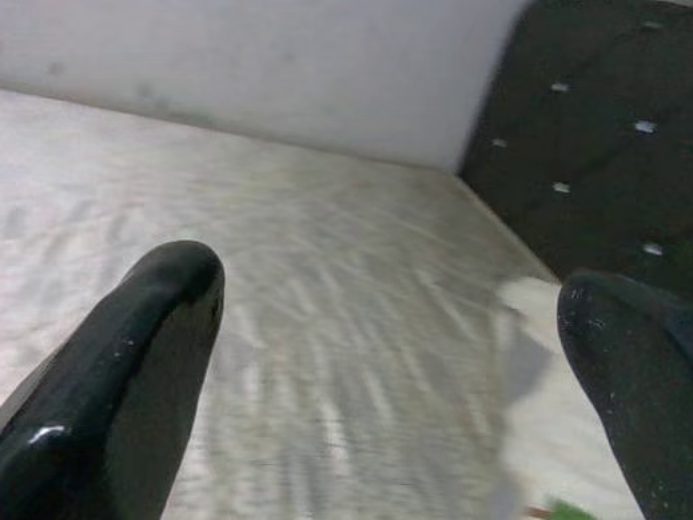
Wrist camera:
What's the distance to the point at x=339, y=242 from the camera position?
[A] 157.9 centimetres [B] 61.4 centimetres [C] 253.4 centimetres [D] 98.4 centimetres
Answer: D
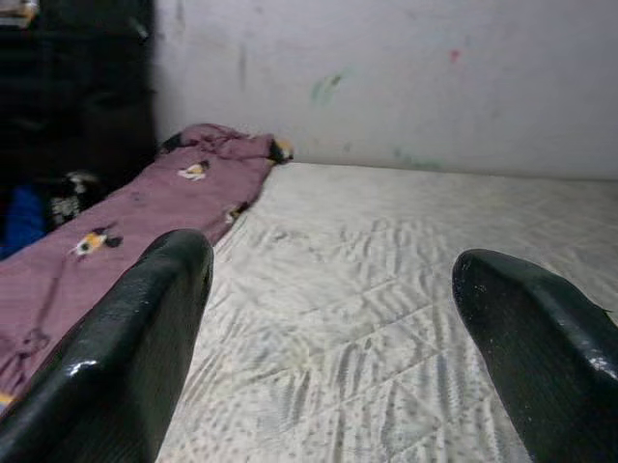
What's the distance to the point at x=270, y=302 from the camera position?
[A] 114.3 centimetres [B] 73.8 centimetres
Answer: B
